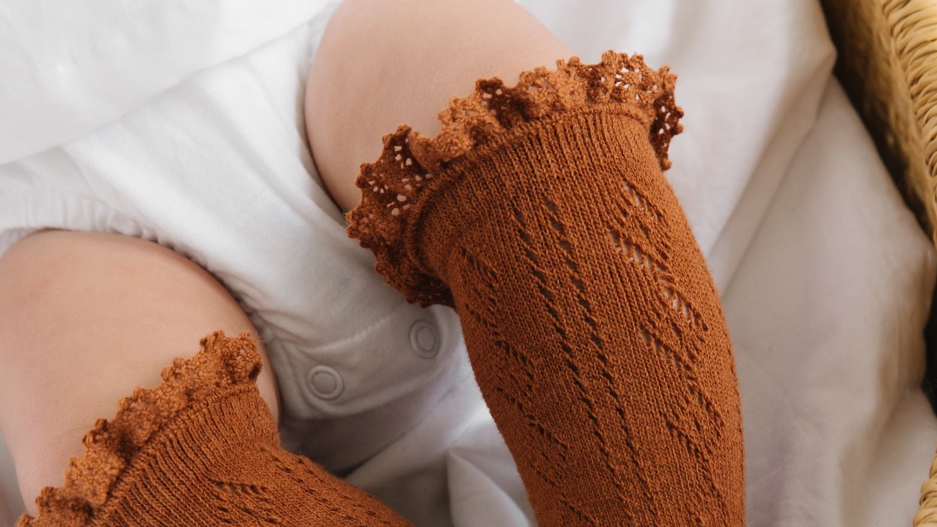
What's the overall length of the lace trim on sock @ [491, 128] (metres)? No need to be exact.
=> 0.08
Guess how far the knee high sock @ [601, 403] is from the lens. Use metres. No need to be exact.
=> 0.47
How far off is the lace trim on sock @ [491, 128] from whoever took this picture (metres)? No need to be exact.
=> 0.47
